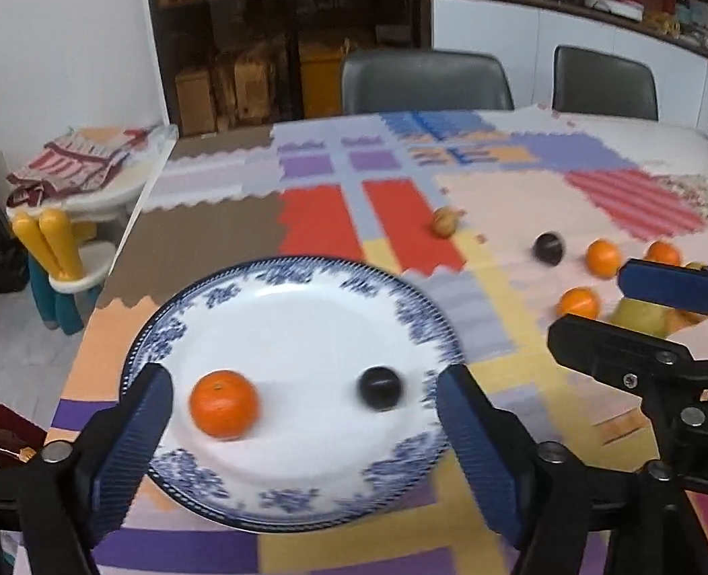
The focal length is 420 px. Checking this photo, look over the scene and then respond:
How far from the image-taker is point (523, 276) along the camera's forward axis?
1.105 feet

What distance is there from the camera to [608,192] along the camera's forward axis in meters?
0.467

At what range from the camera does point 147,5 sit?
0.883m

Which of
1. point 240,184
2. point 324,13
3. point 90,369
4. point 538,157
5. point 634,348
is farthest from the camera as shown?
point 324,13

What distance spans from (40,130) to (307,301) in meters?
1.703

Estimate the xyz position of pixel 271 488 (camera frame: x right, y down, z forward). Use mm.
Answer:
(-40, 104, 192)

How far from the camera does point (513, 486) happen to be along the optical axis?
7.1cm

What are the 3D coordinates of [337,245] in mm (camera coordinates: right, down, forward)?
(-15, -38, 373)

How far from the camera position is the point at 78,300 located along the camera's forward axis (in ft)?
4.035

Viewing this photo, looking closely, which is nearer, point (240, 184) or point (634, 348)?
point (634, 348)

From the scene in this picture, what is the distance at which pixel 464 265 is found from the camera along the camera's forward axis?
1.144 feet

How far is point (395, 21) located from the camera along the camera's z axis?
1.242m

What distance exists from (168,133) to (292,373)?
111.8 cm

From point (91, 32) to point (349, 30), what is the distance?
3.199 feet

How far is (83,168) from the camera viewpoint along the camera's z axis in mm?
1087

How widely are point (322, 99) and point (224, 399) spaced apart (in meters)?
1.209

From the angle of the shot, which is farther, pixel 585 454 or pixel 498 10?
pixel 498 10

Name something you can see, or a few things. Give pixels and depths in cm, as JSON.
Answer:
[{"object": "blue-and-white plate", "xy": [302, 321], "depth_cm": 29.2}, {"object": "dark plum", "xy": [379, 388], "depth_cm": 22.8}, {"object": "orange", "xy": [224, 405], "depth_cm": 20.3}]
